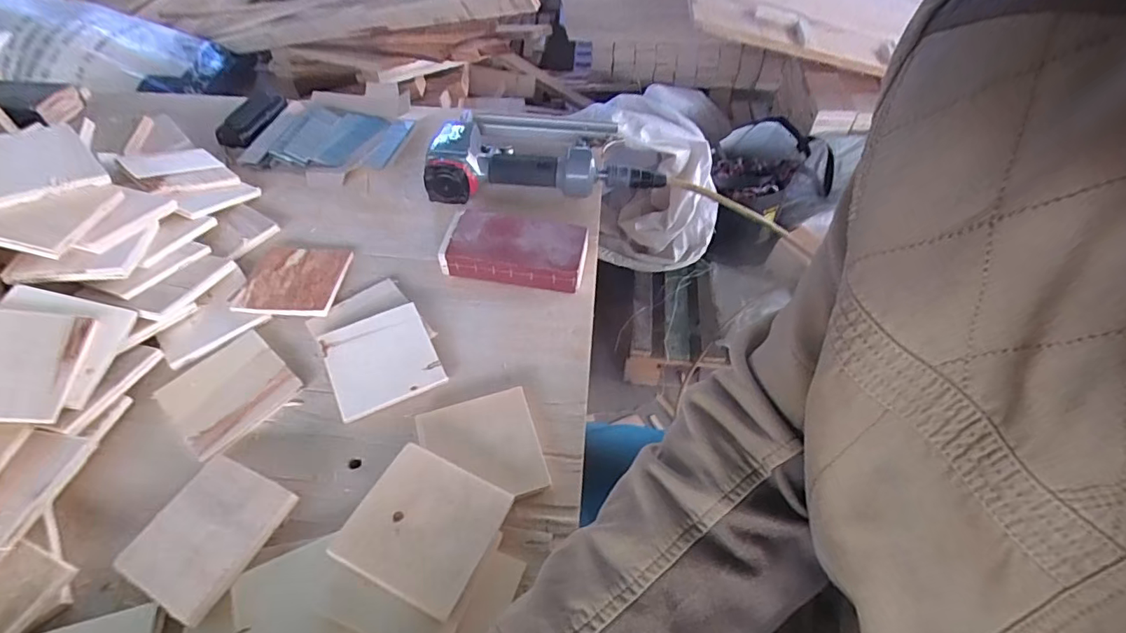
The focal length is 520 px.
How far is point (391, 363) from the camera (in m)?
0.47
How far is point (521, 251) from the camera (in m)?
0.53
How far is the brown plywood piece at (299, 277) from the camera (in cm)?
53.0
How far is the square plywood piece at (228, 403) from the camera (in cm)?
45.5
